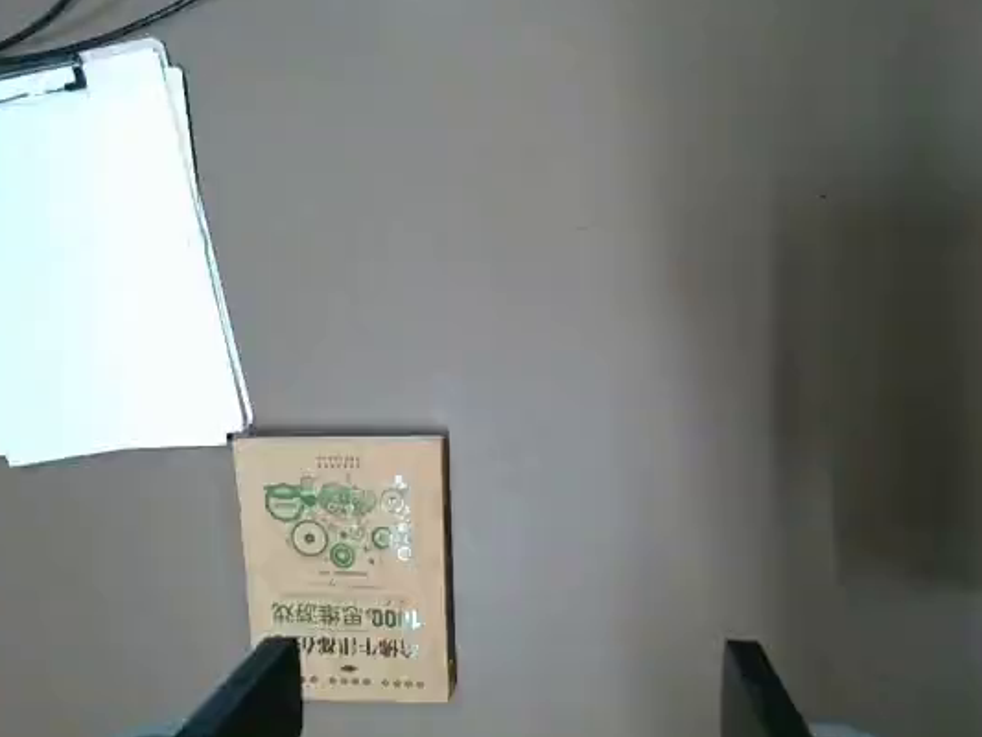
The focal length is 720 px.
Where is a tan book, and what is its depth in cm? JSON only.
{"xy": [343, 514], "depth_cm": 59.0}
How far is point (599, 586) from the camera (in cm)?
60.6
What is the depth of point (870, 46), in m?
0.529
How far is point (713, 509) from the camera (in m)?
0.592
